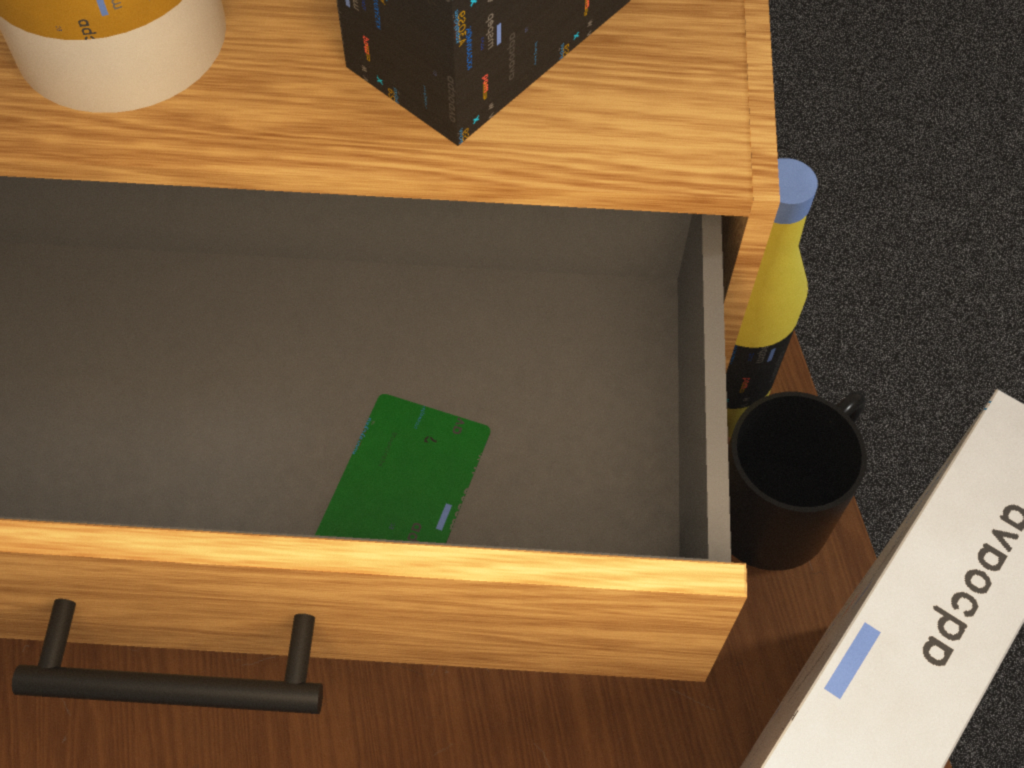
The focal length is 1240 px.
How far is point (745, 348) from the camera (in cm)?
73.0
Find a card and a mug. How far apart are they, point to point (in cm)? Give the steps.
Card: at (405, 474), depth ~ 54.5 cm
Mug: at (792, 470), depth ~ 81.2 cm
Difference across the image ~ 23.0 cm
Depth difference = 81.2 - 54.5 = 26.7 cm
Total distance = sqrt(difference across the image**2 + depth difference**2) = sqrt(23.0**2 + 26.7**2) = 35.2 cm
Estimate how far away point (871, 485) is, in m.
1.541
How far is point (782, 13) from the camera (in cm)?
194.3
